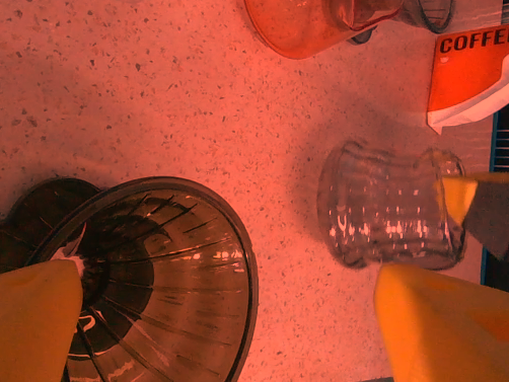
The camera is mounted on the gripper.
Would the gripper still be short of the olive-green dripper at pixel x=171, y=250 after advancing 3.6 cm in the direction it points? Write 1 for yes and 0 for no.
1
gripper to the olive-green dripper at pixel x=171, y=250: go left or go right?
left
